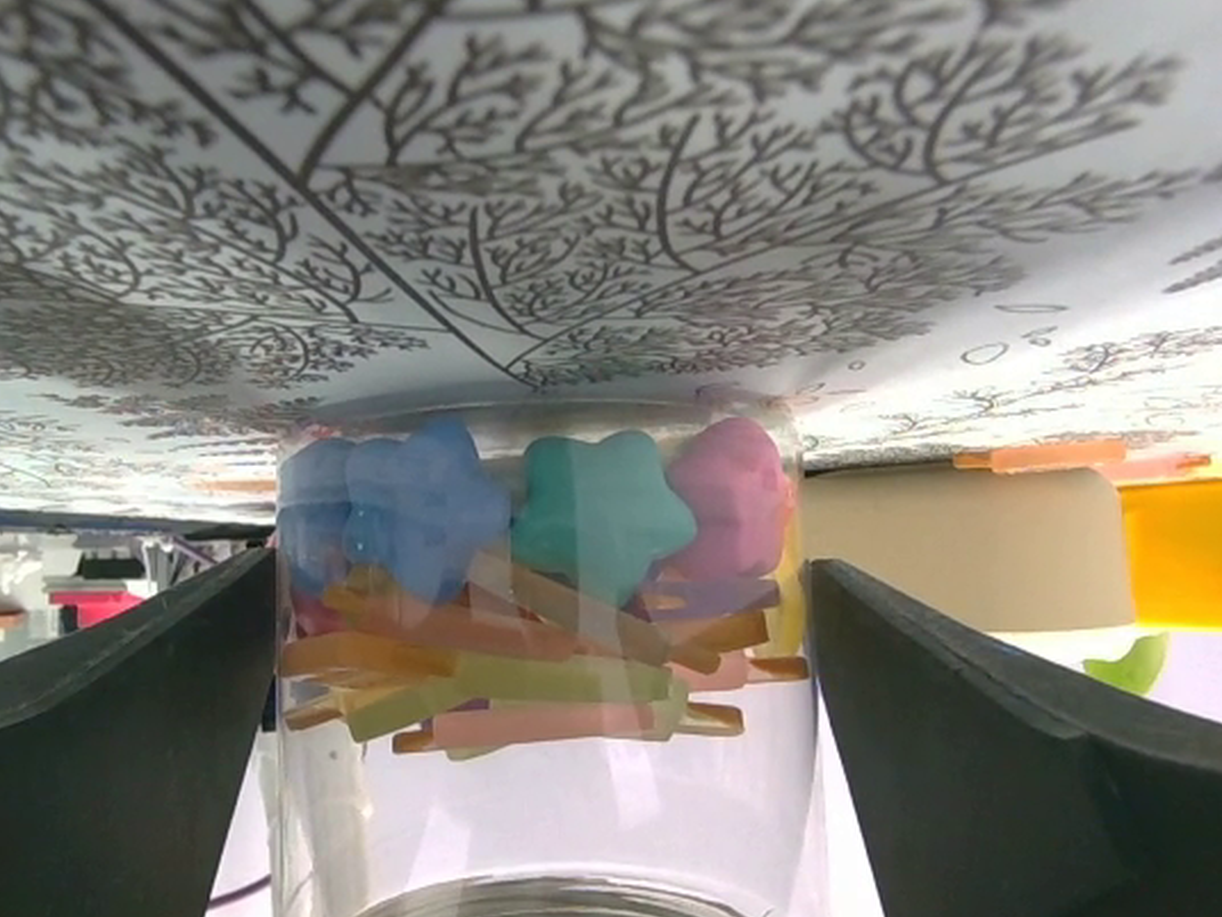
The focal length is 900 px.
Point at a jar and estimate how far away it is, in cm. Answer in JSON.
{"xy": [543, 888], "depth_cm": 11.2}
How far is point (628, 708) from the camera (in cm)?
11.3
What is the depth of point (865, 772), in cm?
12.0
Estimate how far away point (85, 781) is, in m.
0.088
